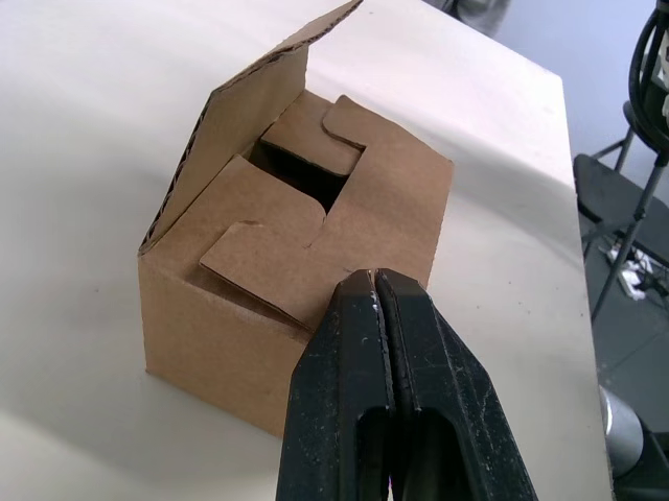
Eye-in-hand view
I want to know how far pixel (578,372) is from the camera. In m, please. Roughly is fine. The camera is 0.21 metres from pixel (578,372).
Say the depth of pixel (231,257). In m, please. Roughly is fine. Looks like 0.10 metres.
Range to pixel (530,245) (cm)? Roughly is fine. 27 centimetres from the camera.
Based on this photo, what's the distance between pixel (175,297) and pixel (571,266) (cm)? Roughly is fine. About 26 centimetres apart.
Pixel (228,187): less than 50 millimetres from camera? no
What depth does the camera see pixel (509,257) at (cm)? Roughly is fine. The camera is 26 centimetres from pixel (509,257).
